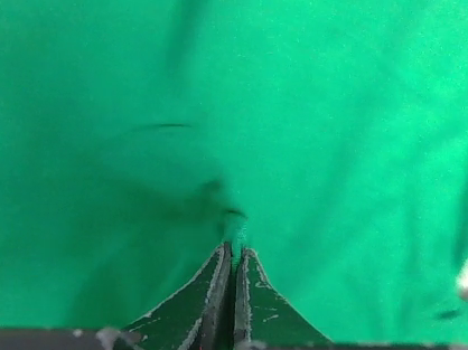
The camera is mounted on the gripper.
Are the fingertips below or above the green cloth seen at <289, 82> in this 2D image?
below
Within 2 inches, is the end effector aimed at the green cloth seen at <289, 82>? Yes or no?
yes
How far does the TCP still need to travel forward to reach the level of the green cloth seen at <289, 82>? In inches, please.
~3.6 inches
